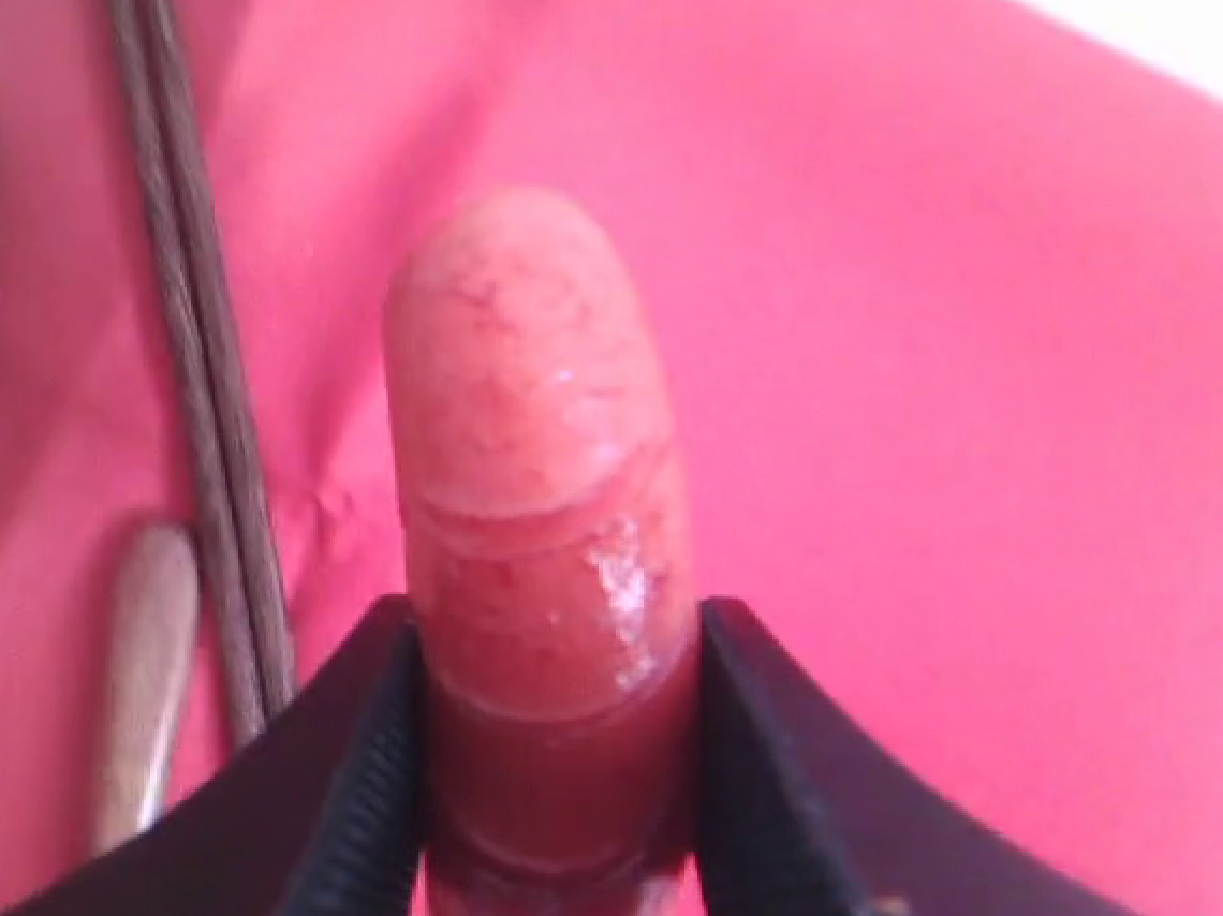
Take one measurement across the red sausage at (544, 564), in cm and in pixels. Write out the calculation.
Actual span ~ 2.6 cm
Edge pixels: (407, 576), (688, 553)
Span in the image = sqrt((688 - 407)**2 + (576 - 553)**2) = 282 px
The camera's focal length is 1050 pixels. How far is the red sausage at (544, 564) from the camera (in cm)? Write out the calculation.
Depth = focal length * actual span / span in the image = 1050 * 2.6 / 282 = 9.7 cm
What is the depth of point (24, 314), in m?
0.196
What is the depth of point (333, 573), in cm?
19.7
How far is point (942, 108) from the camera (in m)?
0.207
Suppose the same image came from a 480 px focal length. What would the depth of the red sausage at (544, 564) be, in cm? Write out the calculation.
Depth = focal length * actual span / span in the image = 480 * 2.6 / 282 = 4.4 cm
